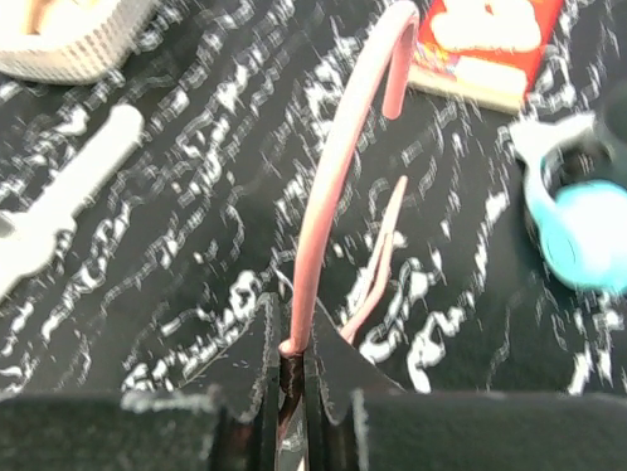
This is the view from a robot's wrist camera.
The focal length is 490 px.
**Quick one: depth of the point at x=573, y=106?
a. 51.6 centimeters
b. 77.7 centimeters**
a. 51.6 centimeters

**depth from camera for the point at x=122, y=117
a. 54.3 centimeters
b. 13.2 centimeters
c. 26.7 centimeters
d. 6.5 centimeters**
a. 54.3 centimeters

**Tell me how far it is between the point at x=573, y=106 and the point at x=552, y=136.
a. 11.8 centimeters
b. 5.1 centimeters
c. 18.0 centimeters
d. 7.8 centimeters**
d. 7.8 centimeters

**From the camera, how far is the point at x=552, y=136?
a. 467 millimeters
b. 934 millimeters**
a. 467 millimeters

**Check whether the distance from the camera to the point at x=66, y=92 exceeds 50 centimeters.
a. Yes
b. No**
a. Yes

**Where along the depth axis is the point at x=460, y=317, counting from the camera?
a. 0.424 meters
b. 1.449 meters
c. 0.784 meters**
a. 0.424 meters

